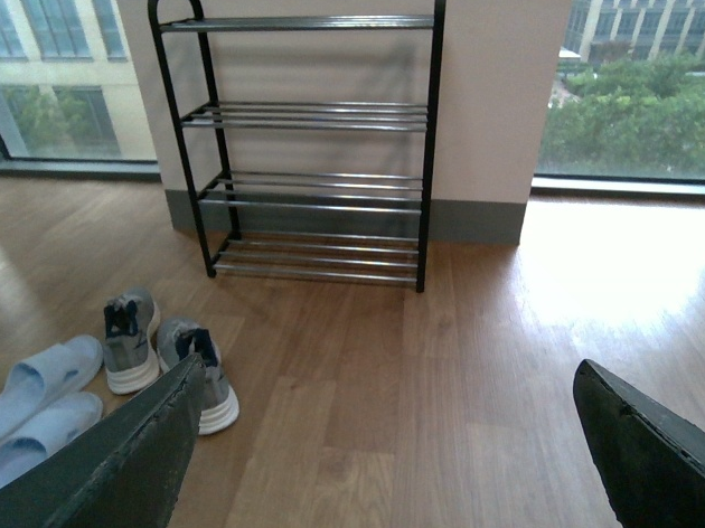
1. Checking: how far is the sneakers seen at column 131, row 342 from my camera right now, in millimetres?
747mm
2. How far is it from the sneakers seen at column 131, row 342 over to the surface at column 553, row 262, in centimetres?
93.7cm
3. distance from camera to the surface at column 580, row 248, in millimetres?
1133mm
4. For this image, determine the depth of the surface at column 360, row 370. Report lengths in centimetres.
78.4cm
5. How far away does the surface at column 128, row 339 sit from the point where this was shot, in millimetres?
747mm
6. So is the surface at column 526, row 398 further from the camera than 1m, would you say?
no
